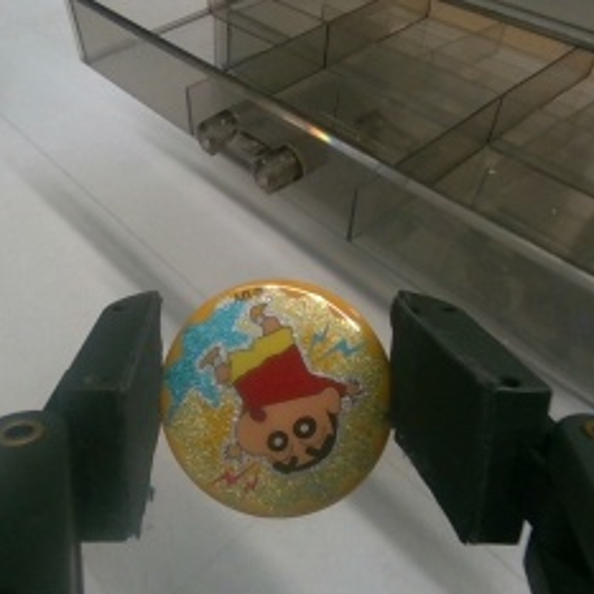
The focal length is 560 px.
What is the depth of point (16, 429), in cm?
6.7
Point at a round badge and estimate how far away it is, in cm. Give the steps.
Position in the image: (276, 427)
Edges: (275, 281), (275, 516)
Apparent size = 516 - 281 = 235 px
True size: about 3.7 cm
Depth = focal length * true size / apparent size = 560 * 3.7 / 235 = 8.8 cm
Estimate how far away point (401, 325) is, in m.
0.090
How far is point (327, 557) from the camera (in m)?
0.162
